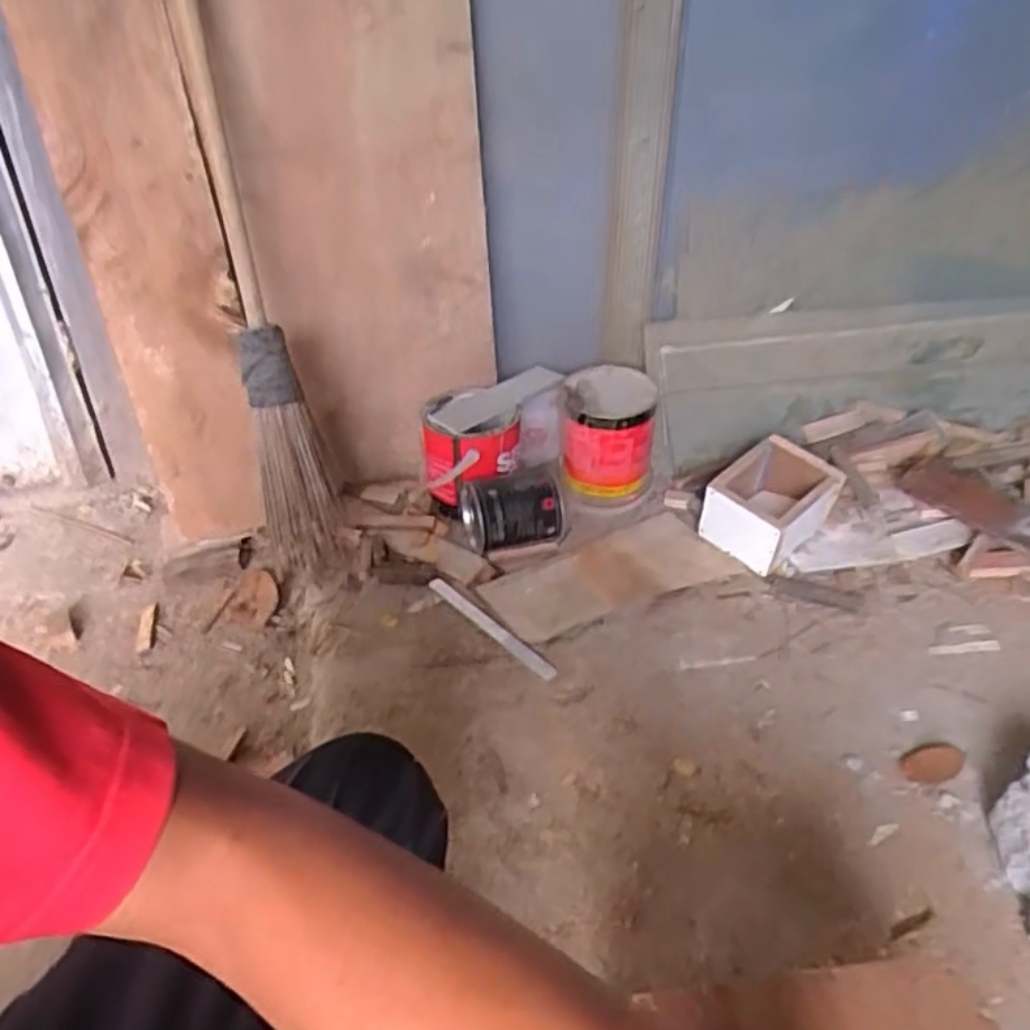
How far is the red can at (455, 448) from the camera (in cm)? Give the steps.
Edges: (456, 391), (456, 515)
True size ~ 19.5 cm
Apparent size = 515 - 391 = 124 px
Focal length ~ 830 px
Distance from the camera = focal length * true size / apparent size = 830 * 19.5 / 124 = 130.5 cm
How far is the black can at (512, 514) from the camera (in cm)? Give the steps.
Edges: (459, 513), (564, 514)
True size ~ 15.5 cm
Apparent size = sqrt((564 - 459)**2 + (514 - 513)**2) = 105 px
Distance from the camera = focal length * true size / apparent size = 830 * 15.5 / 105 = 122.5 cm
